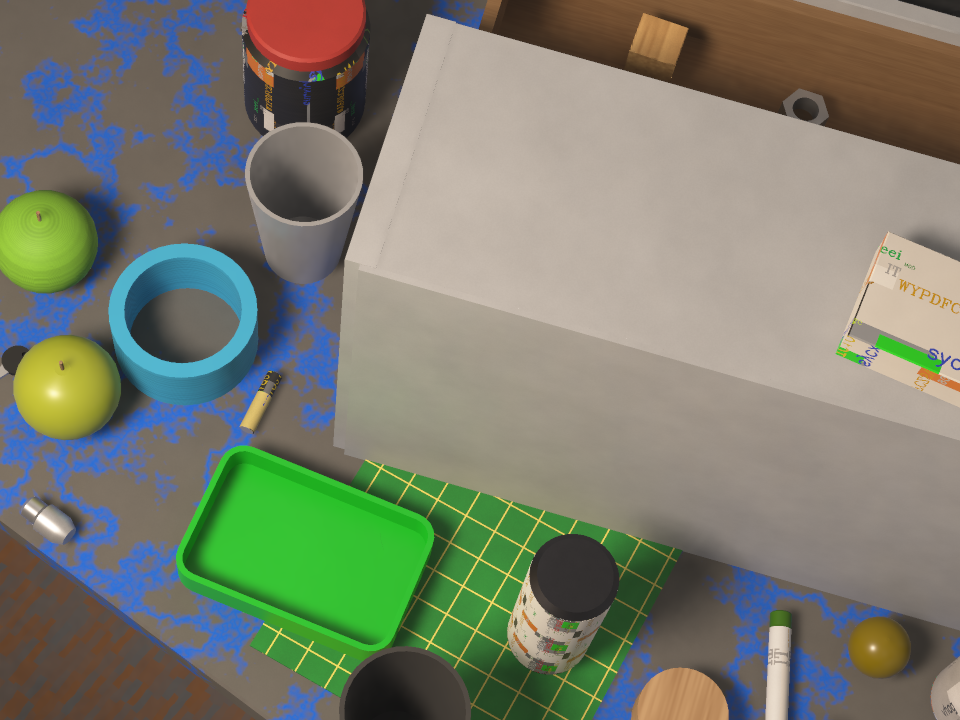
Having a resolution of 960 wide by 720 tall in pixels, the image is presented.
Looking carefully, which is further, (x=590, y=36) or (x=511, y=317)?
(x=590, y=36)

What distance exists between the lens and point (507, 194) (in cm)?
107.7

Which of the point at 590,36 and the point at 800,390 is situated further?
the point at 590,36

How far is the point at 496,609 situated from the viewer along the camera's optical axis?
1.276 metres

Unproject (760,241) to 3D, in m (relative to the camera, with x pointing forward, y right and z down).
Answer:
(1.080, 0.153, -0.065)

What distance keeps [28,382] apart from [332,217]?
219 millimetres

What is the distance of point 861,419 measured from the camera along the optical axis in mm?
1053

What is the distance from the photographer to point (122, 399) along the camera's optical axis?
4.301 feet

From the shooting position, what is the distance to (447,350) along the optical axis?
111.5 cm

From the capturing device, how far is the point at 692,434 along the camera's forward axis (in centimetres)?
112.9

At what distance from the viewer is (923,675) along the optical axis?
1286 mm

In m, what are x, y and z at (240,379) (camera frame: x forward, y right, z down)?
(1.319, -0.160, 0.013)

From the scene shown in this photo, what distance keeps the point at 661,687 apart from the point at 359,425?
0.252m

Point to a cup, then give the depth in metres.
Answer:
(303, 191), 1.345 metres

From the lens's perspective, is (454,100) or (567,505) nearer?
(454,100)

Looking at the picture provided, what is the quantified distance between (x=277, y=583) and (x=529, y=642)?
172 millimetres

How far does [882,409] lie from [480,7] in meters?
0.544

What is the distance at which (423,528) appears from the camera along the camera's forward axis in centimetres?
127.2
